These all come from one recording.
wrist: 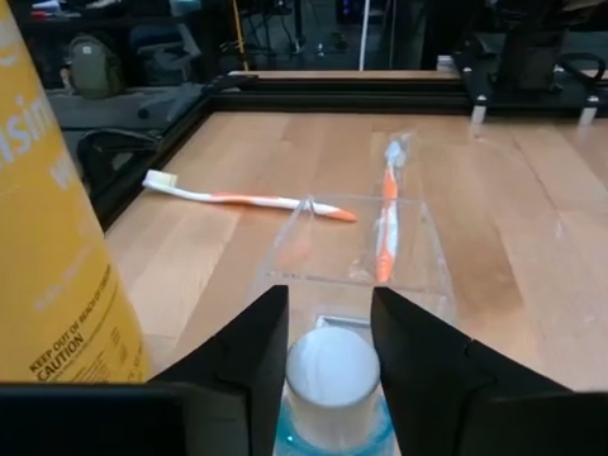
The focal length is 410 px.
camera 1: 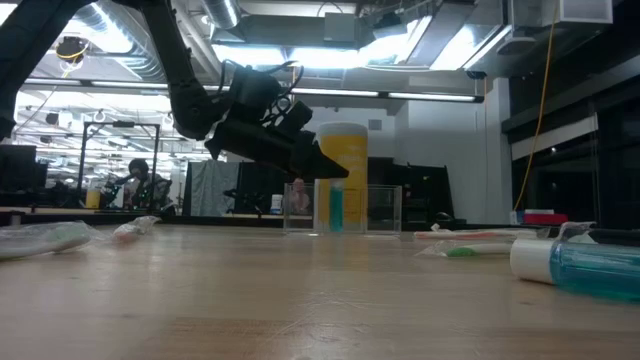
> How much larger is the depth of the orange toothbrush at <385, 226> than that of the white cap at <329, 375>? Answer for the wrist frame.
20.1 centimetres
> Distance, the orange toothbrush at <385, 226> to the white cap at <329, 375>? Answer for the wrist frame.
21.1 centimetres
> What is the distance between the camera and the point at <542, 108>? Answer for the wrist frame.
43.7 centimetres
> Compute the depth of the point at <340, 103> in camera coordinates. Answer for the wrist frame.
49.1 centimetres
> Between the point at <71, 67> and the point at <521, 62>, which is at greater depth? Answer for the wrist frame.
The point at <71, 67>
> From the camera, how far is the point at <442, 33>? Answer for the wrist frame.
86.5 centimetres
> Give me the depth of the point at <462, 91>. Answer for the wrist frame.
50.0 centimetres
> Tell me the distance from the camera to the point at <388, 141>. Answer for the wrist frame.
42.1 centimetres
